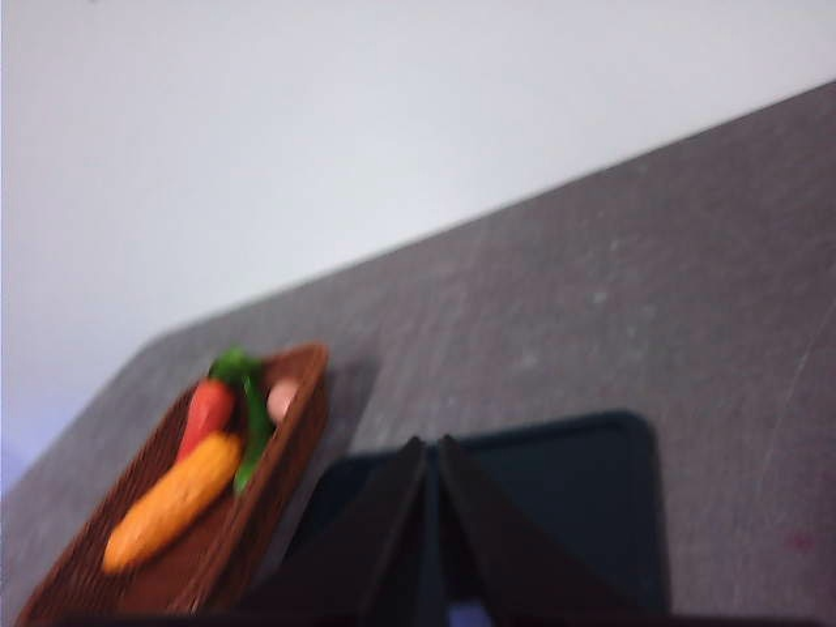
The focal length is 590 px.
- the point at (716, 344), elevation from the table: 0.0 cm
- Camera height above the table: 29.8 cm
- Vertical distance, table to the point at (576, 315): 0.0 cm
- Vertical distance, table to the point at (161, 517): 4.5 cm
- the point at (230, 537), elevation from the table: 5.9 cm
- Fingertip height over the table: 21.8 cm
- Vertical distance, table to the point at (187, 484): 4.9 cm
